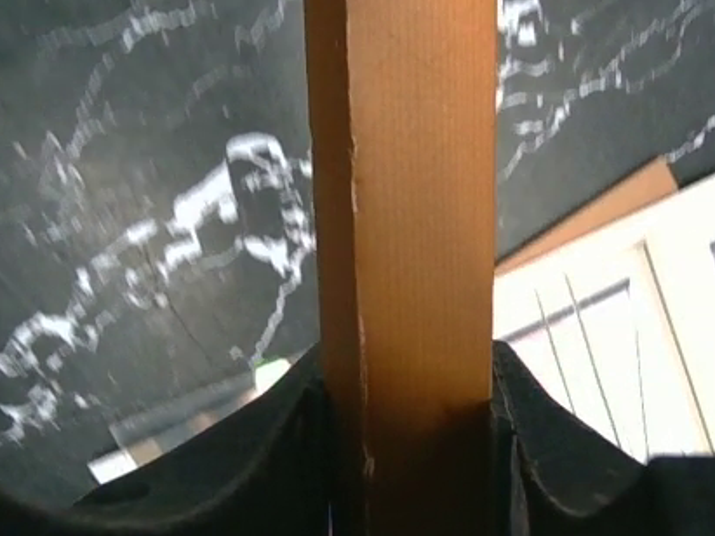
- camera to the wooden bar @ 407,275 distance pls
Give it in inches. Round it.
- Somewhere near 4 in.
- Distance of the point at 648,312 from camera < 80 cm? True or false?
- true
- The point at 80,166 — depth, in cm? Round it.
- I'd say 29 cm.
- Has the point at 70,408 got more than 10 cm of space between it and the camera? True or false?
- true
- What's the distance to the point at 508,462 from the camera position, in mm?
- Close to 99 mm.
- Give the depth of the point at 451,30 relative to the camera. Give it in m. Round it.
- 0.09 m.
